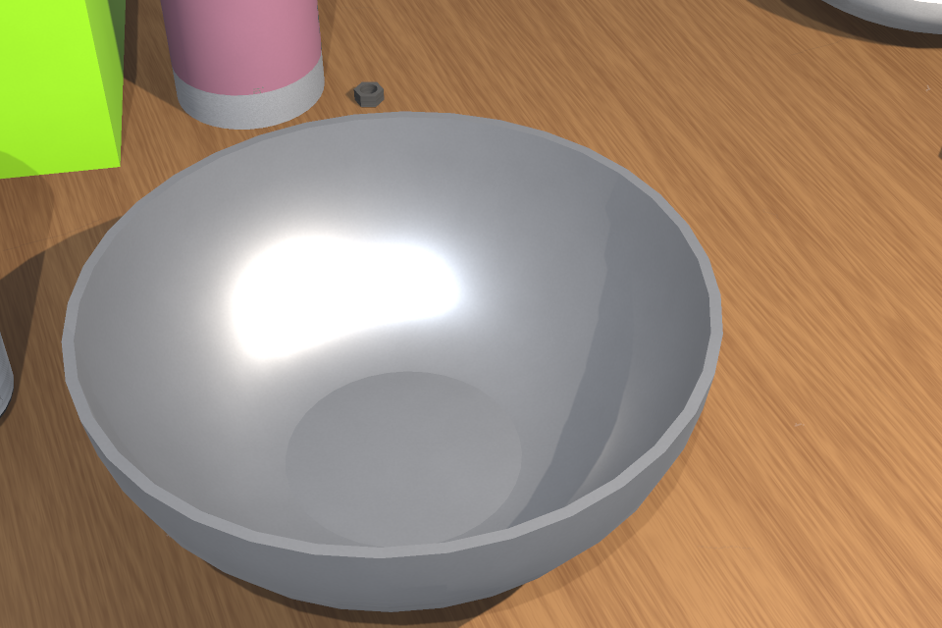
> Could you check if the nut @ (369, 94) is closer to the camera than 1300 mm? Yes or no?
Yes
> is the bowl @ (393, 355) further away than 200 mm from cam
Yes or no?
Yes
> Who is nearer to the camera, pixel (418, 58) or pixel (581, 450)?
pixel (581, 450)
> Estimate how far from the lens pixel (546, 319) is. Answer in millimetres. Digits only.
448
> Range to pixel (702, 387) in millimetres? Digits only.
361
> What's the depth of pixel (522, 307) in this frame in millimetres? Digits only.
452
